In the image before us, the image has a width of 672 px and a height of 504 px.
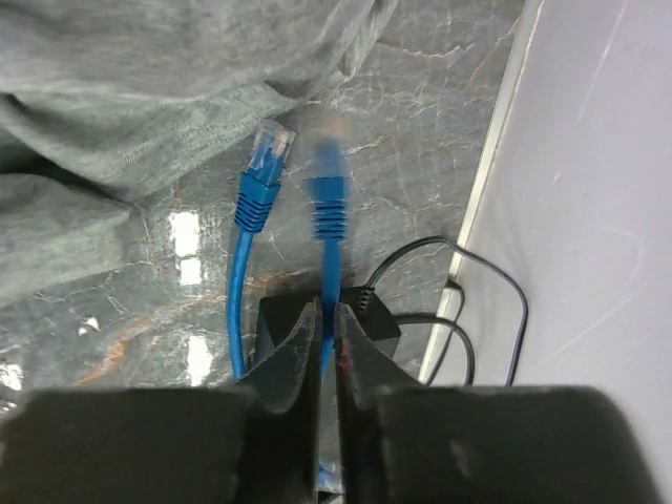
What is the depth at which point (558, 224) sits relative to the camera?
20.6cm

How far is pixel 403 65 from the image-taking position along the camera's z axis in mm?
165

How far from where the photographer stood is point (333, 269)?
0.151m

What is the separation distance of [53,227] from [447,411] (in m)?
0.129

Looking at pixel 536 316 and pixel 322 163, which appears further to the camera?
pixel 536 316

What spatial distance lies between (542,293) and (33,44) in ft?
0.763

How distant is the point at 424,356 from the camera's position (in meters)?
0.272

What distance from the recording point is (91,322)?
0.175m

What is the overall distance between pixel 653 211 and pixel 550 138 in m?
0.061

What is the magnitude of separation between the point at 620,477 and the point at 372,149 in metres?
0.161

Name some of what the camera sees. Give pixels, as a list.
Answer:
- blue cable (331,236)

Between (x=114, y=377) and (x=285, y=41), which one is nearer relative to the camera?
(x=285, y=41)

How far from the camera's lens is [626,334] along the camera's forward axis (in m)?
0.181

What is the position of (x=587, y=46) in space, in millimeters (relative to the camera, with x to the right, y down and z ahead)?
(112, -91, 179)

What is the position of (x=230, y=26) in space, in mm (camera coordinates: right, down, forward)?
(-26, -56, 101)

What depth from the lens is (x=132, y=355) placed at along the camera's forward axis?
0.625ft

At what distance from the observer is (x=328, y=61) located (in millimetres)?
124

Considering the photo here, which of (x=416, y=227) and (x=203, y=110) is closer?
(x=203, y=110)
